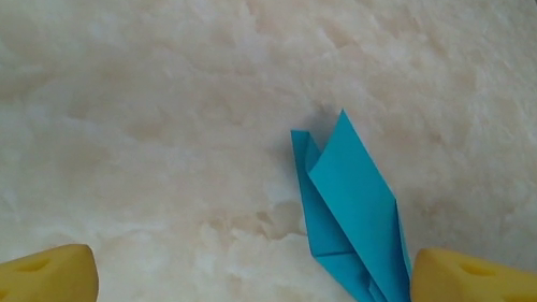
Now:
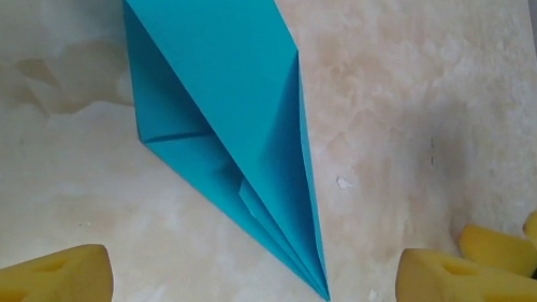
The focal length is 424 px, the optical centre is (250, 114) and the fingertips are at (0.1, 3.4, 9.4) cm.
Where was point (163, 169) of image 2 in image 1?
[325, 273]
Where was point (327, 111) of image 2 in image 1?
[420, 240]
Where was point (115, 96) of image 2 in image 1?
[298, 230]
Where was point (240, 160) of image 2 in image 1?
[370, 269]
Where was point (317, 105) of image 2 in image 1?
[413, 236]
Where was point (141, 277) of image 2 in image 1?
out of view
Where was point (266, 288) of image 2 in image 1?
out of view
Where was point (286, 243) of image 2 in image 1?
out of view
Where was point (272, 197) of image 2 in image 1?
[391, 294]
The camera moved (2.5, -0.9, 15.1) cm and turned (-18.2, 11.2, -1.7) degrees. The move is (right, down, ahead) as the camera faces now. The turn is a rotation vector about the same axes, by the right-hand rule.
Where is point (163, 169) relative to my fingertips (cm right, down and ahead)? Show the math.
Same point in image 1: (325, 273)
Lens distortion: small
Without the rotation = (325, 273) rotated by (18.2, -11.2, 1.7) degrees = (236, 131)
Disparity in x = 236 − 163 = 73 px
Pixels from centre = 236 − 250 = -14 px
Depth = (focal length × move right − pixels from centre × move ahead) / disparity = (424 × 2.5 − (-14) × 15.1) / 73 = (1060 − (-211.4)) / 73 = 1271.4 / 73 = 17.4 cm
Right of the camera = (x − centre x) × depth / focal length = (163 − 250) × 17.4 / 424 = -3.6 cm
Down from the camera = (y − centre y) × depth / focal length = (169 − 114) × 17.4 / 424 = 2.3 cm
From the fingertips = (right, down, depth) − fingertips = (-3.6, 2.3, 17.4) − (0.1, 3.4, 9.4) = (-3.7, -1.1, 8.0) cm
Between the fingers? no
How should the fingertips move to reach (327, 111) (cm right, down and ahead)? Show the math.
Same point in image 1: (420, 240)
Lens distortion: small
Without the rotation = (420, 240) rotated by (18.2, -11.2, 1.7) degrees = (323, 102)
Disparity in y = 102 − 111 = -9 px, too small to triangulate
Estimated depth ≈ 24.9 cm
Right of the camera = (x − centre x) × depth / focal length = (327 − 250) × 24.9 / 424 = 4.5 cm
Down from the camera = (y − centre y) × depth / focal length = (111 − 114) × 24.9 / 424 = -0.2 cm
From the fingertips = (right, down, depth) − fingertips = (4.5, -0.2, 24.9) − (0.1, 3.4, 9.4) = (4.4, -3.6, 15.5) cm
Between the fingers? no
